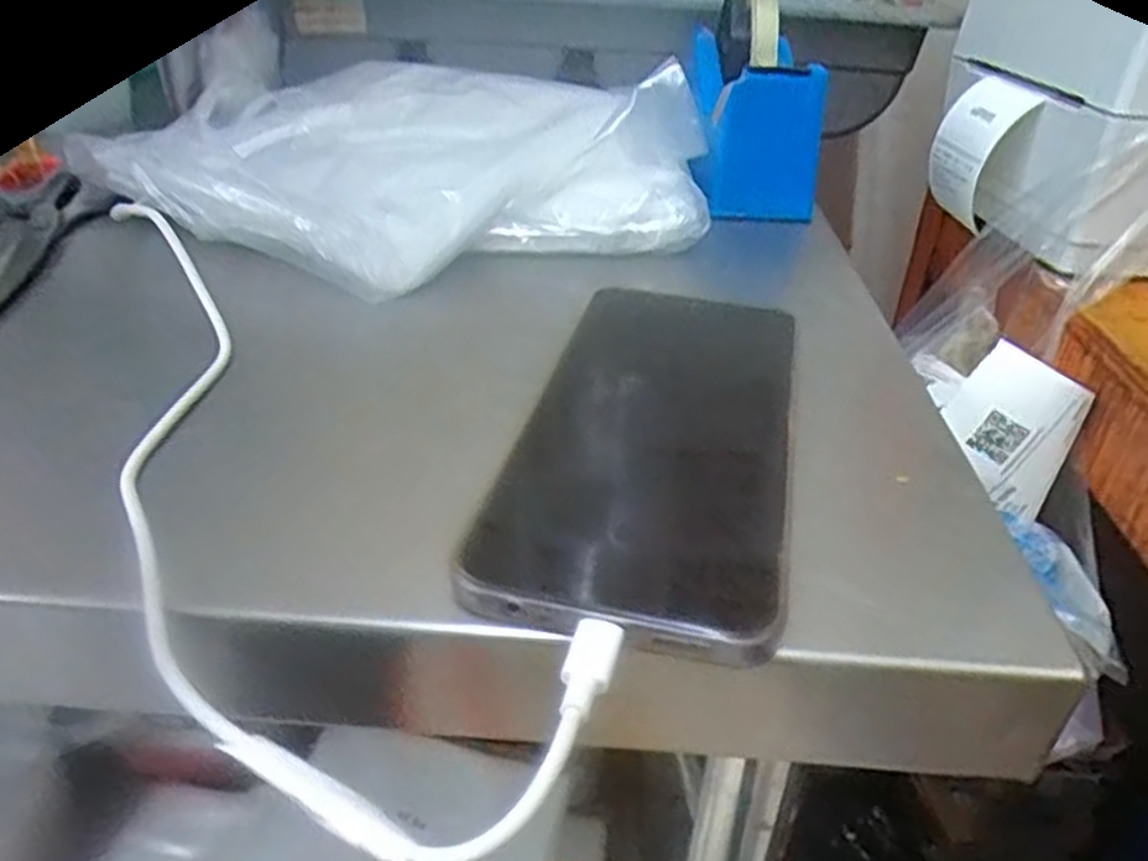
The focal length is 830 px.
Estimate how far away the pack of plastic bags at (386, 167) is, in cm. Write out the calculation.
Edge pixels: (81, 180), (684, 74)
Physical span ≈ 33.4 cm
Span in pixels = √((684 − 81)² + (180 − 74)²) = 612 px
Depth = focal length × physical span / span in pixels = 830 × 33.4 / 612 = 45.3 cm
